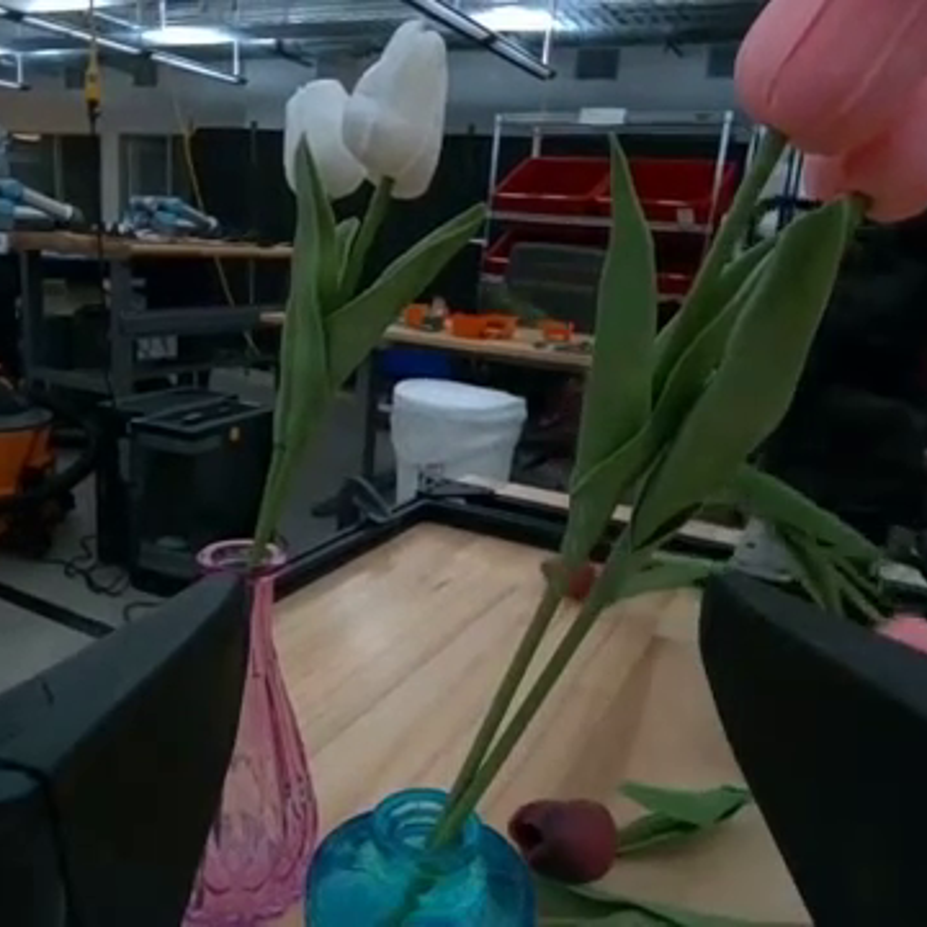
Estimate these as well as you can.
camera image wise should i go up or down to be aiming at the green stem near [384, 184]
Return JSON.
Answer:
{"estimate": "up"}
Teleop check: in the wrist view, should I jog up or down to line up with the teal vase near [372, 853], and how far in cm? Return JSON. Use signs: + is down.
Answer:
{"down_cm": 14.4}
move needed by the fingertips to reach the dark red tulip near [562, 833], gripper frame
Report lengths in cm. Return JSON. Use signs: + is right and down and forward.
Answer:
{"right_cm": 5.5, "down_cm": 21.3, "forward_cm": 18.7}
With respect to the gripper, is the teal vase near [372, 853] located on the left or on the right? Return JSON.
Answer:
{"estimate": "left"}
I'm trying to aim at the pink vase near [253, 879] — tell me the sideways and up/down shift. Report lengths in cm. Return JSON. Positive means right and down.
Answer:
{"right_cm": -7.4, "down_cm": 21.4}
